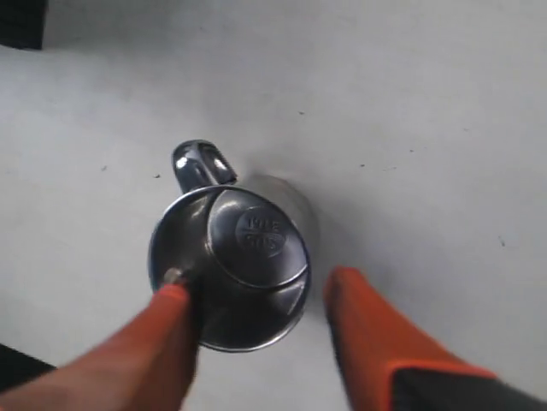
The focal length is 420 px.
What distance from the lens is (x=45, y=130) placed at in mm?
304

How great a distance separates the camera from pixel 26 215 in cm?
31.4

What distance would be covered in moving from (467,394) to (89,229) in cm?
29.1

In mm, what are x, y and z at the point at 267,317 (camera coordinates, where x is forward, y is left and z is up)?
(236, 2, -72)

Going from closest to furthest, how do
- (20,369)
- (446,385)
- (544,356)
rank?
1. (446,385)
2. (544,356)
3. (20,369)

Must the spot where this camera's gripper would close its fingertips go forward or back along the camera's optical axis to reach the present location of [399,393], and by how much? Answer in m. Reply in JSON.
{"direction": "back", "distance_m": 0.056}

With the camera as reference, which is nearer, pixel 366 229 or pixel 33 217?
pixel 366 229

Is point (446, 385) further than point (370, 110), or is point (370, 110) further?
point (370, 110)

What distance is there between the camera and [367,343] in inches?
3.27

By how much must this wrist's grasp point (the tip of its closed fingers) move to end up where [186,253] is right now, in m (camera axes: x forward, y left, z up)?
(0.126, 0.049, -0.006)

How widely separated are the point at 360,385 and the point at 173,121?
0.230 meters

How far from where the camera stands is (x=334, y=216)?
26.9cm

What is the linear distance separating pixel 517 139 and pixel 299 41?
0.461 feet

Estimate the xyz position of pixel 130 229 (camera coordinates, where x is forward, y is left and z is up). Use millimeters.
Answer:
(299, 100, -28)

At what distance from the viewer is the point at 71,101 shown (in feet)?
0.977

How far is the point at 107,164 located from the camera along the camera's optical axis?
0.297m

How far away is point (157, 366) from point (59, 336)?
0.295 metres

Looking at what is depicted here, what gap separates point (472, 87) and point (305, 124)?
99 mm

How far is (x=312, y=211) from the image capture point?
0.272 metres

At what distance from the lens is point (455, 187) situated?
0.833 feet

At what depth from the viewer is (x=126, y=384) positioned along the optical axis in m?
0.064

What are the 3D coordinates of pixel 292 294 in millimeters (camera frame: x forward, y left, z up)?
(247, -12, -62)

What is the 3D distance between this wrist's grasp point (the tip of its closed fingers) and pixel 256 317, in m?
0.124

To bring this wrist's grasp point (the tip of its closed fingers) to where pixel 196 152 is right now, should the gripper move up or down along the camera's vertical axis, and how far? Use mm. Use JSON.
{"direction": "up", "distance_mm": 50}

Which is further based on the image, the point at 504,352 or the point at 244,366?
the point at 244,366

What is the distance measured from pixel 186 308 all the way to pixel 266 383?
0.224m

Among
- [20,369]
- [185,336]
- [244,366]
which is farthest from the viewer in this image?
[20,369]
